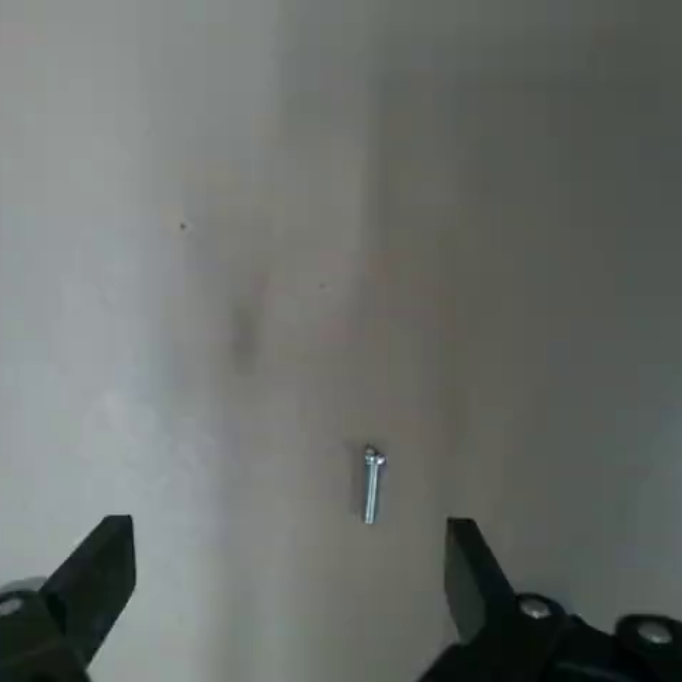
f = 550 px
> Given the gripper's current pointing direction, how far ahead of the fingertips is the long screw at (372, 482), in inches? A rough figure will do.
Approximately 3 in.
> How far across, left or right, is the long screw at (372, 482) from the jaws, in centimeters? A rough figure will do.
It comes to 3 cm to the right.
